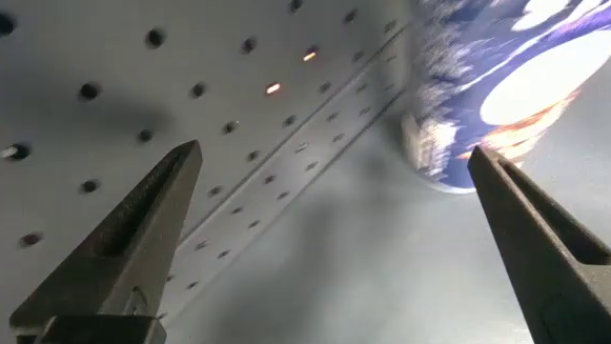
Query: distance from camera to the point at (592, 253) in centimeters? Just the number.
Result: 8.2
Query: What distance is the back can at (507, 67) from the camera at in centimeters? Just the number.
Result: 12.0
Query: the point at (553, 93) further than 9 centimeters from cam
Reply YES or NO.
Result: YES
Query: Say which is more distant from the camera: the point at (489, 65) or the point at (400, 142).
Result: point at (400, 142)
